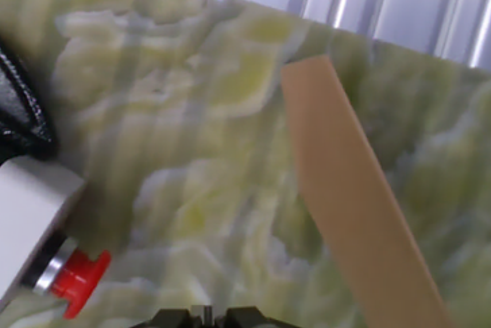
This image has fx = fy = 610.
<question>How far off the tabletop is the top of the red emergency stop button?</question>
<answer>4.9 centimetres.</answer>
